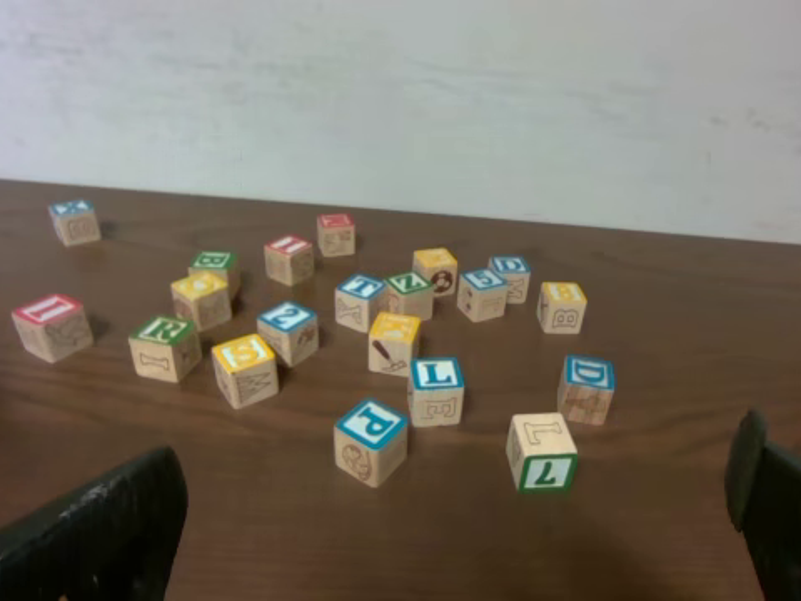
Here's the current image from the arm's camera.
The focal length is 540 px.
Question: To slide the block at <374, 426> horizontally in the image until it touches the yellow-faced cube at <244, 358>, which way does the block at <374, 426> move, right or left?
Answer: left

Question: To centre the yellow-faced cube at <244, 358> in the photo, should the camera be panned left or right?
Answer: left

